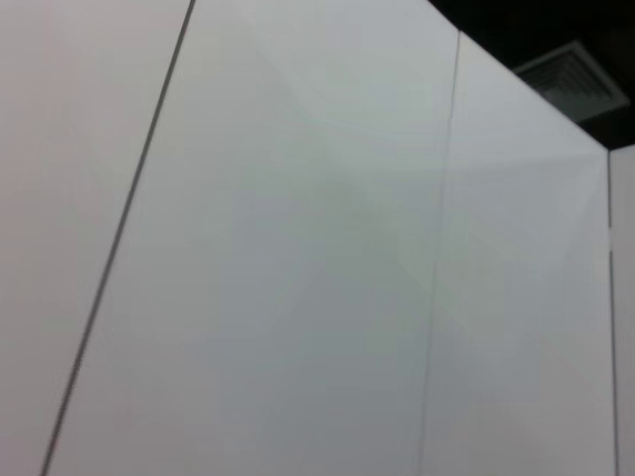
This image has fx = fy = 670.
[request] Depth to the spot at x=417, y=153, please.
1: 34.3 in
2: 19.5 in
3: 11.1 in
[reply] 1
[request] in the picture how much farther away the spot at x=560, y=71 is than the spot at x=336, y=285
1: 268.0 in
2: 96.3 in
3: 160.6 in
[reply] 2
[request] So which is further, the spot at x=202, y=105 or the spot at x=63, y=469?
1: the spot at x=63, y=469
2: the spot at x=202, y=105
[reply] 2
[request] Is the spot at x=556, y=406 nearer to the point the photo was taken from than the spot at x=109, y=404?
1: Yes
2: No
[reply] 2
[request] Estimate the real-world distance between the spot at x=336, y=285 and the spot at x=202, y=105.
1: 15.3 in
2: 9.2 in
3: 25.2 in
[reply] 2
